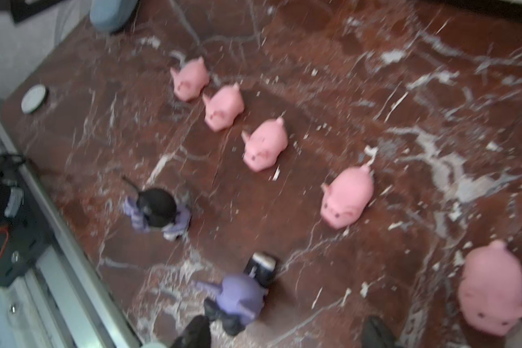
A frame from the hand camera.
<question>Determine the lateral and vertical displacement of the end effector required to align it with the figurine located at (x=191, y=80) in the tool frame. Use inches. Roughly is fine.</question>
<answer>4 to the left, 1 up</answer>
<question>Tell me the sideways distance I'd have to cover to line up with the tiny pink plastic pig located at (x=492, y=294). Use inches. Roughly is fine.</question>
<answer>5 to the right</answer>
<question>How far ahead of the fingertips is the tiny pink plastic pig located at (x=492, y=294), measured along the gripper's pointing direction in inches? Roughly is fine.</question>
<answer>2</answer>
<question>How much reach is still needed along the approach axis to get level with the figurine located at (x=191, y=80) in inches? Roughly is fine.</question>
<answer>11</answer>
